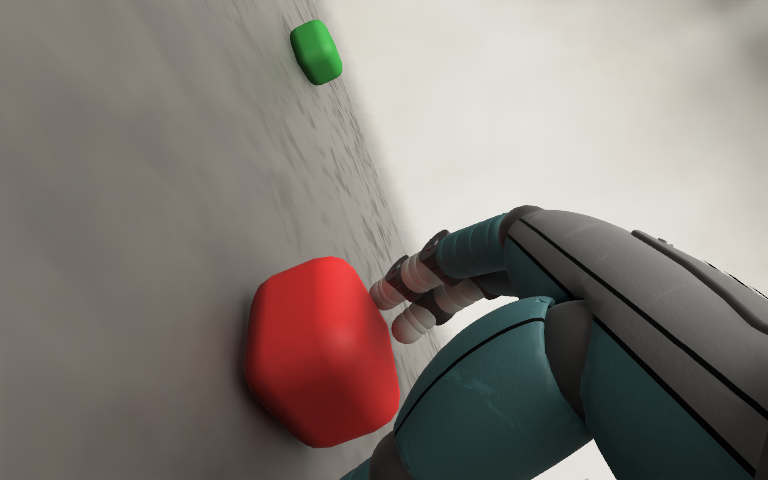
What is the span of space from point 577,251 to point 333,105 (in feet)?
1.967

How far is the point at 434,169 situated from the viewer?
0.877m

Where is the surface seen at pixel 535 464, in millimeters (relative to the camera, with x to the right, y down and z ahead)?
(23, 35, 76)

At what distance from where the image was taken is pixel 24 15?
0.117 m

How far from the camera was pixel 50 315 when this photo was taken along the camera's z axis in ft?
0.297

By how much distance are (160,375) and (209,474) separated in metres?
0.026

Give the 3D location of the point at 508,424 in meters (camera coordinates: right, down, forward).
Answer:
(0.019, 0.028, 0.074)

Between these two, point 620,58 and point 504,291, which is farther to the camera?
point 620,58

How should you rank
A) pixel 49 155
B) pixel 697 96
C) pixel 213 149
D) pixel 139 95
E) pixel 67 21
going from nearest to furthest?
1. pixel 49 155
2. pixel 67 21
3. pixel 139 95
4. pixel 213 149
5. pixel 697 96

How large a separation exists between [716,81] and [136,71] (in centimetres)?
91.8

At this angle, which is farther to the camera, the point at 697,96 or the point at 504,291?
the point at 697,96

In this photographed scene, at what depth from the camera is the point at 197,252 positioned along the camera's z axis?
152 mm

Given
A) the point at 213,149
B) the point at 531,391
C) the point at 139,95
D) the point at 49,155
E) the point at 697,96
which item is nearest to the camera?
the point at 531,391

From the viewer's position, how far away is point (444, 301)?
17.2 centimetres

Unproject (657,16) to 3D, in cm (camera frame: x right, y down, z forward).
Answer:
(47.7, -39.0, 85.9)

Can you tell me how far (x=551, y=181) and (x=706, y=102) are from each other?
0.274m

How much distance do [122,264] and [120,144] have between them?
38mm

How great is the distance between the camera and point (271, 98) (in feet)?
1.070

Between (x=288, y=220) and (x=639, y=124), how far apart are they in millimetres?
751

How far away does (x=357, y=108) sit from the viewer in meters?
0.951

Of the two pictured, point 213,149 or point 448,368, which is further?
point 213,149

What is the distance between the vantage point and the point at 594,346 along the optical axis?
69 millimetres

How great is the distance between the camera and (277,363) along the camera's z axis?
13.9cm
